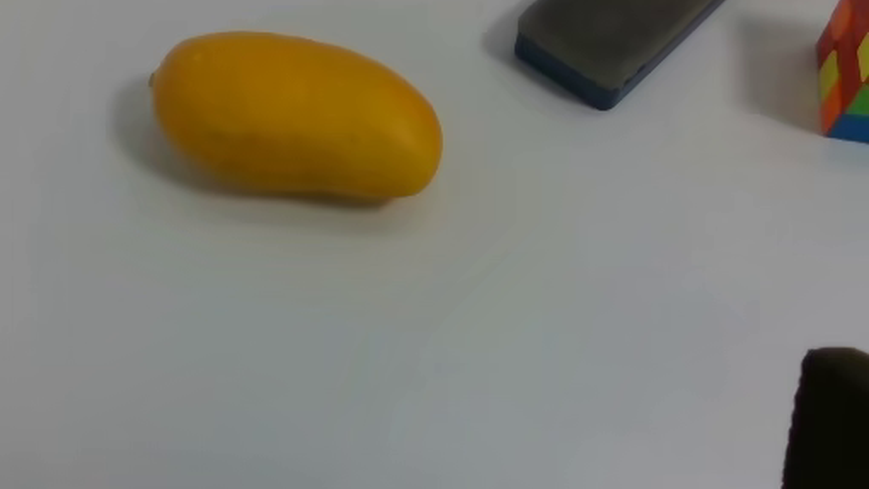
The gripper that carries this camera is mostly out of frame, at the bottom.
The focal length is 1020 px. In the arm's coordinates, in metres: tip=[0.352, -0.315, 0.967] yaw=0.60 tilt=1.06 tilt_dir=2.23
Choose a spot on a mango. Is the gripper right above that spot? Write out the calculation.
Mango: pixel (293, 116)
Where the gripper would land: below the picture
Offset right in the picture ≈ -0.024 m
Offset up in the picture ≈ 0.160 m
Picture right, in the arm's axes = (cos(yaw), sin(yaw)) = (cos(0.60), sin(0.60)) = (0.825, 0.565)
Picture up, in the arm's axes = (-sin(yaw), cos(yaw)) = (-0.565, 0.825)
Move = offset right × picture right + offset up × picture up = -0.024 × (0.825, 0.565) + 0.160 × (-0.565, 0.825) = (-0.110, 0.118) m
New position = tip + move = (0.352, -0.315) + (-0.110, 0.118) = (0.242, -0.197) m
Distance to move = √((-0.110)² + 0.118²) = 0.161 m
Lined up (within 0.02 m)? 0.161 ≥ 0.02, so no
